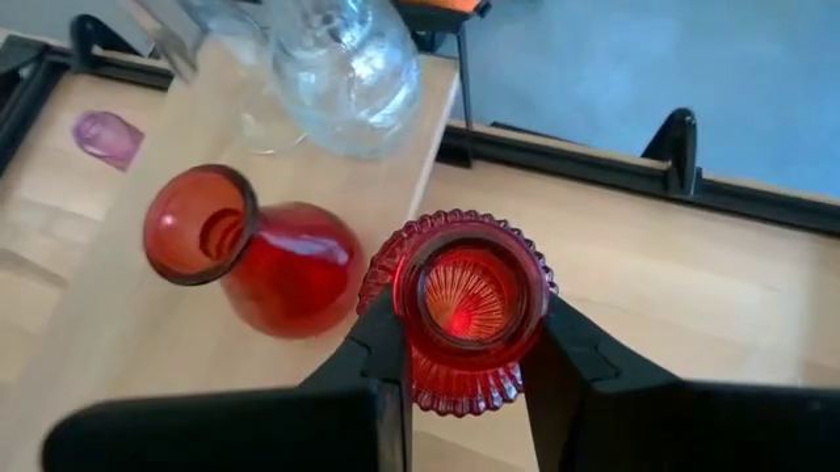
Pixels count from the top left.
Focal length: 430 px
Q1. If the ribbed red vase at (458, 302) were picked up and set down at the round red vase at (284, 268), which way would it have moved across the image: left or right? Answer in JSON.
A1. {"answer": "left"}

Q2. If the gripper moves 6.6 cm forward, will its fingertips undershoot the round red vase at (284, 268)? Answer in JSON.
A2. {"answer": false}

Q3. Measured from the camera, is the round red vase at (284, 268) farther or closer than the ribbed red vase at (458, 302)? Answer in JSON.
A3. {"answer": "farther"}

